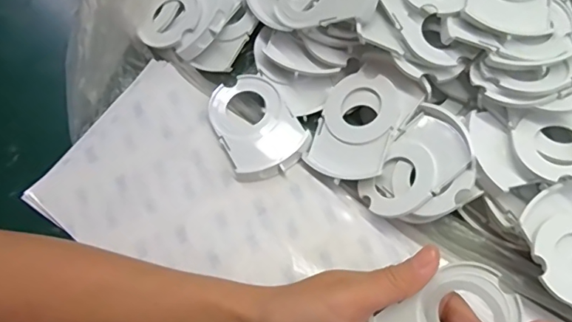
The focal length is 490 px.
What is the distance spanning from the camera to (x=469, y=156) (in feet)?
0.95

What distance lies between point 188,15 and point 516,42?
237 mm

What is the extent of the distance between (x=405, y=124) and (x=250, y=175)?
11.2cm

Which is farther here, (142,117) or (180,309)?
(142,117)

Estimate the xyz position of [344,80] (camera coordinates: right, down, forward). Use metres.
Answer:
(0.044, -0.059, 0.355)

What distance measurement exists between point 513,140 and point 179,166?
22.6cm

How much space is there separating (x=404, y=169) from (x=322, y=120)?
0.233ft

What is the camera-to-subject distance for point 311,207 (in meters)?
0.33

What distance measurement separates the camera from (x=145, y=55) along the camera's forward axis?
0.38 m

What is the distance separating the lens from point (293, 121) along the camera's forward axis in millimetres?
352

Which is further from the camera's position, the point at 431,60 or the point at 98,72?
the point at 98,72

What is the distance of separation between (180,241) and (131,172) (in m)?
0.06

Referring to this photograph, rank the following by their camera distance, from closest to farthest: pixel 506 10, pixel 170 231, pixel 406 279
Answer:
pixel 406 279 → pixel 506 10 → pixel 170 231

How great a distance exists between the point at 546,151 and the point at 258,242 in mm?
192

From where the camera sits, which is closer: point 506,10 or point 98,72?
point 506,10

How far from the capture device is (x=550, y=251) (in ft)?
0.89

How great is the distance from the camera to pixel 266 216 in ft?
1.10

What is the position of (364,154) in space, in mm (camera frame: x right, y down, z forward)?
(54, -4, 330)

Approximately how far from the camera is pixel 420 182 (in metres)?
0.30

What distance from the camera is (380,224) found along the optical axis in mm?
326

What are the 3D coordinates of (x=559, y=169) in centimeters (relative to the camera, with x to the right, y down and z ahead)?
(16.3, 0.5, 27.8)

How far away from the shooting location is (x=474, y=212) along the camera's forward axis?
0.32 metres

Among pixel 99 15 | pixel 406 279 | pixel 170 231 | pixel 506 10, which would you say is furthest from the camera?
pixel 99 15
